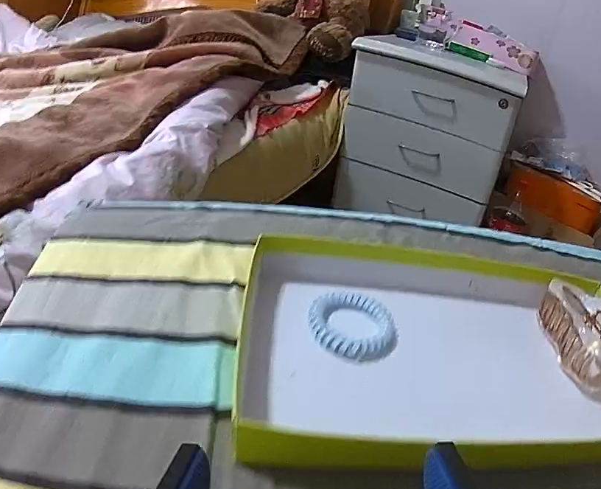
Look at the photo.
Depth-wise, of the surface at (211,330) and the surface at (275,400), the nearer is the surface at (275,400).
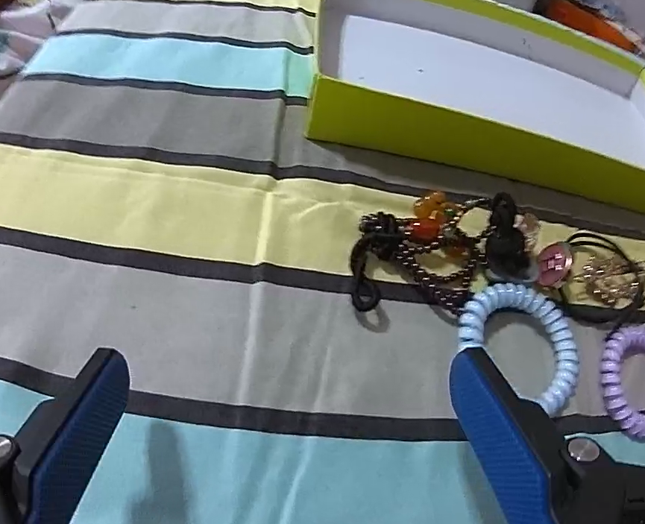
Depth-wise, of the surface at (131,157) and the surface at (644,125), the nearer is the surface at (131,157).
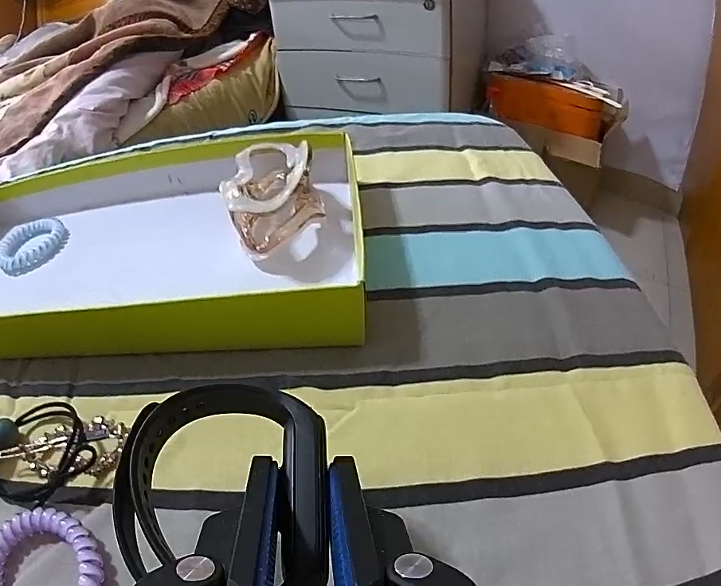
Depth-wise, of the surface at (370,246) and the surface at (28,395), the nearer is the surface at (28,395).
